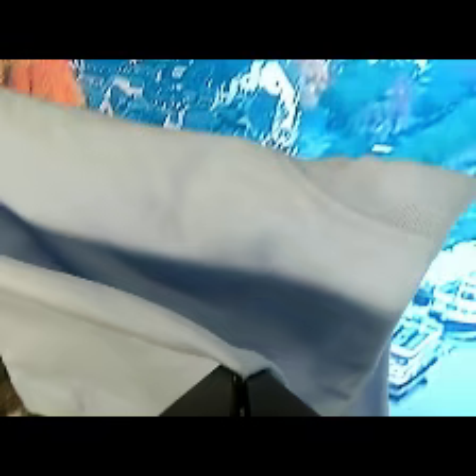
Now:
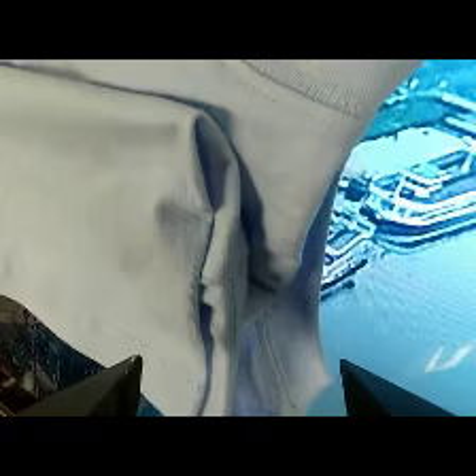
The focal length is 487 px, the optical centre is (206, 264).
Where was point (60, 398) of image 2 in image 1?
on the gripper
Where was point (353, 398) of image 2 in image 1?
on the gripper
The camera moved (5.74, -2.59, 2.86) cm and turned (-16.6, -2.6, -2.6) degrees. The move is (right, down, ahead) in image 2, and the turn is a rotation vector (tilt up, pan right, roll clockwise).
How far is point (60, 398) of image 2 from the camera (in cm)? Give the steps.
Same point in image 1: it moves with the camera, so can't triangulate
Estimated depth ≈ 14.7 cm
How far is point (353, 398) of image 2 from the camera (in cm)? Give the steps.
Same point in image 1: it moves with the camera, so can't triangulate
Estimated depth ≈ 17.8 cm
